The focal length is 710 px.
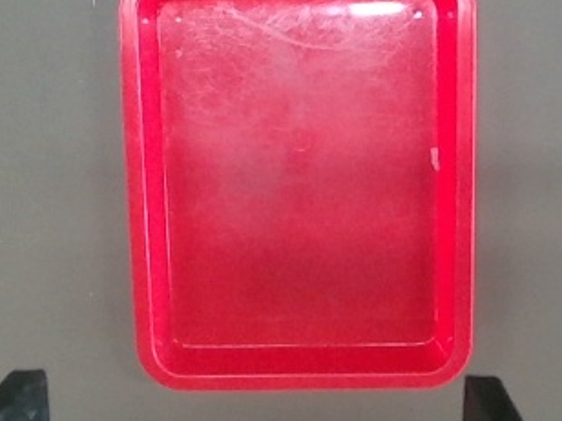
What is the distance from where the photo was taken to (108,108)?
1.861ft

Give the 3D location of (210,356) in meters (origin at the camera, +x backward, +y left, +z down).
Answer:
(-0.599, 0.057, 0.119)

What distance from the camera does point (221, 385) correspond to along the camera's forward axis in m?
0.582

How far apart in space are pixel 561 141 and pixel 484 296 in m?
0.141

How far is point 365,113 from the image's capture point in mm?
555

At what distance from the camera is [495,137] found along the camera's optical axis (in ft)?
1.818

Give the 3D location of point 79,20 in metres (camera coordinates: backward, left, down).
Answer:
(-0.553, 0.160, -0.151)

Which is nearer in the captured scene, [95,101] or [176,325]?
[95,101]

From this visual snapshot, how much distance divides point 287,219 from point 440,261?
5.08 inches

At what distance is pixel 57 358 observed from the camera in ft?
2.030

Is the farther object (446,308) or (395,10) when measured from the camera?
(446,308)

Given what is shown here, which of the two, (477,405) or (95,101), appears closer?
(477,405)

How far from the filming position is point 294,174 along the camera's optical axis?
57.0 cm

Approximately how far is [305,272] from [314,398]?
111mm

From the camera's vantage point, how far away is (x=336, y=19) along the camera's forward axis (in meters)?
0.539

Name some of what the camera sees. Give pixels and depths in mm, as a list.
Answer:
- red tray (301, 186): 572 mm

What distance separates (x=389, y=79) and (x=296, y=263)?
16.8cm

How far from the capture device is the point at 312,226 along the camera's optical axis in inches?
22.78
